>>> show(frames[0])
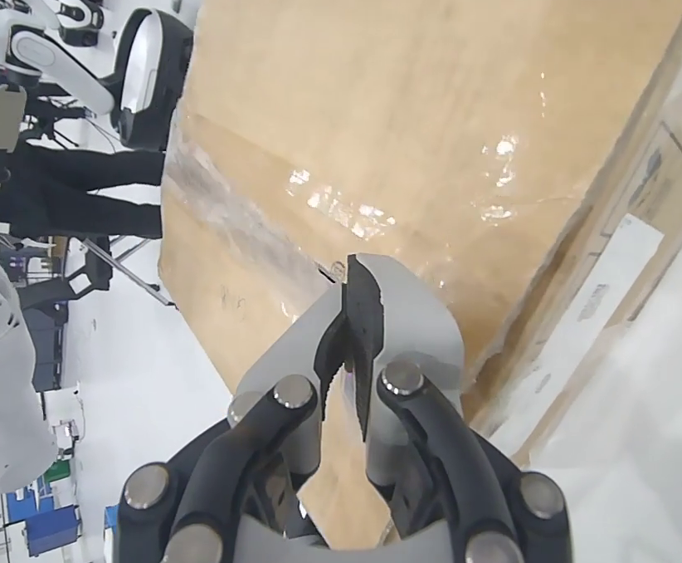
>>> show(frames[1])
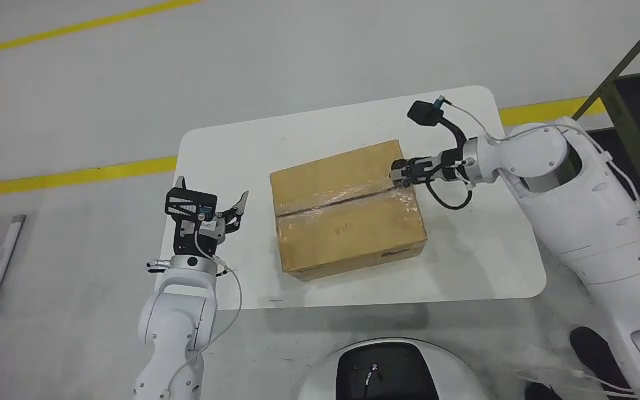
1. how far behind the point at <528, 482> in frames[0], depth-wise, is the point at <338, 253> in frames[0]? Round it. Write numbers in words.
three inches
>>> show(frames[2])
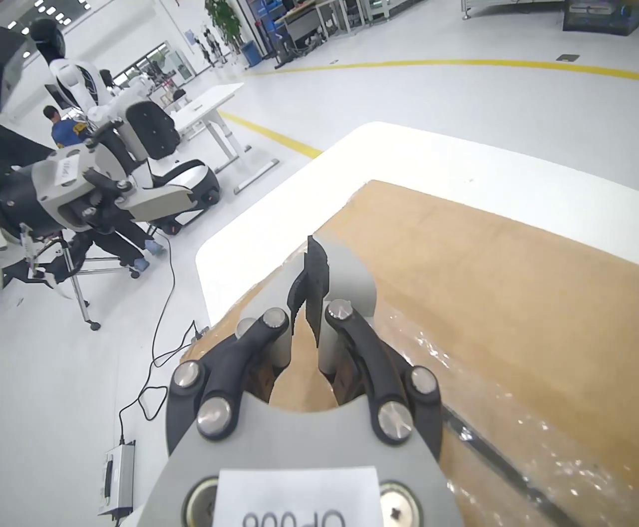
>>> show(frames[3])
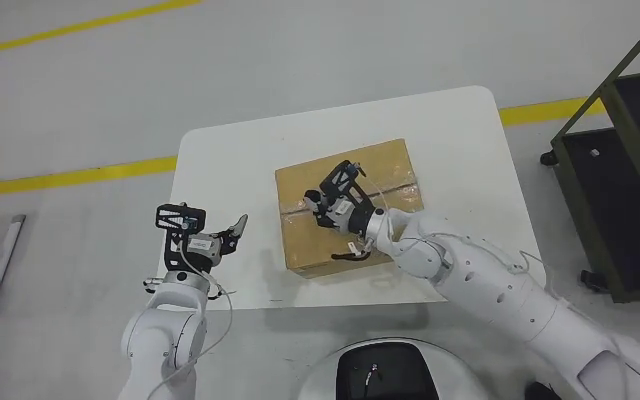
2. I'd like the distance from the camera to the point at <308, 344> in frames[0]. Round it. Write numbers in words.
four inches
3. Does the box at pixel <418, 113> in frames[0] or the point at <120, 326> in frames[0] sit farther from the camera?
the point at <120, 326> in frames[0]
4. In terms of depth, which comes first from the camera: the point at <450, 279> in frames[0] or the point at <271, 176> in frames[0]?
the point at <450, 279> in frames[0]
